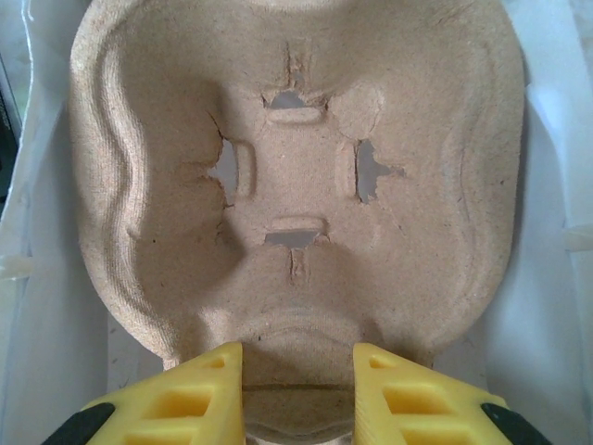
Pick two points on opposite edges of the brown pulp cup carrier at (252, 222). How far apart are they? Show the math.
Actual size ≈ 10.4 cm
Edges: (79, 222), (512, 222)
Apparent size = 512 − 79 = 433 px
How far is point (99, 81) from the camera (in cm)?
8.0
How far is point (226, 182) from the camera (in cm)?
11.4
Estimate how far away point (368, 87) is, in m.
0.103
